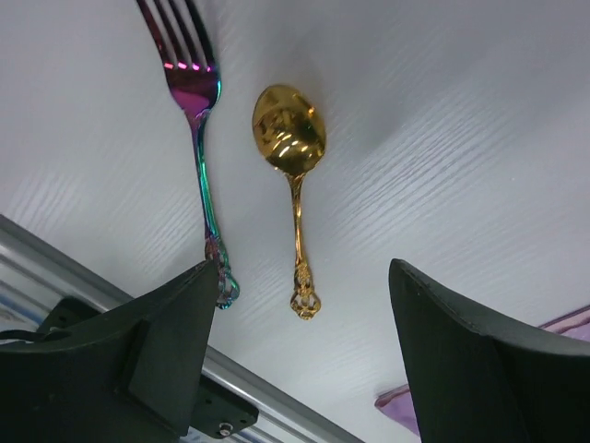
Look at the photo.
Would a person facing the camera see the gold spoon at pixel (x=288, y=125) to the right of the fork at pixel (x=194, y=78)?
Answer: no
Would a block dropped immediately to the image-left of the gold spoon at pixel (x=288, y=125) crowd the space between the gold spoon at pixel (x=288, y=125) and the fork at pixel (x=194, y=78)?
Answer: yes
